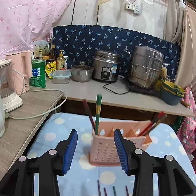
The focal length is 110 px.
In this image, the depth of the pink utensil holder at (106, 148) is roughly 257 millimeters.
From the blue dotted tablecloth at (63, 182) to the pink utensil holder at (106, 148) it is 166 millimeters.
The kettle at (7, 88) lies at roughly 423 millimeters from the camera.
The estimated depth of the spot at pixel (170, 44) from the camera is 884 millimeters.
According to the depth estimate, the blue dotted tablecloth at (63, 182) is 226 millimeters from the camera.
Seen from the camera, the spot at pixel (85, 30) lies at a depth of 936 millimeters.
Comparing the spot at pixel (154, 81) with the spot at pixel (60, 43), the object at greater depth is the spot at pixel (60, 43).
